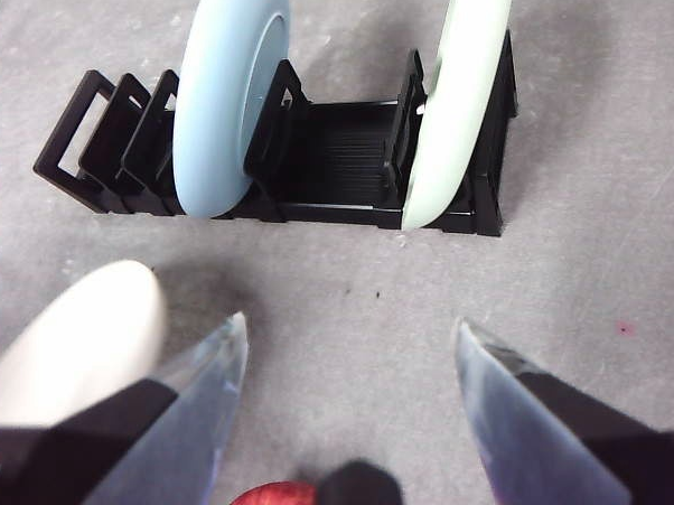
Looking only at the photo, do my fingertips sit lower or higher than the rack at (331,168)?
Lower
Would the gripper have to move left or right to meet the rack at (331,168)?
Left
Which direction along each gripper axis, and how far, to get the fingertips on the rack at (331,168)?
Left: 1.6 centimeters, down: 3.1 centimeters and forward: 30.8 centimeters
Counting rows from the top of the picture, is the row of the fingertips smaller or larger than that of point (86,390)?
Smaller
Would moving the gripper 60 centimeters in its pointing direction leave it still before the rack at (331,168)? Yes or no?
No
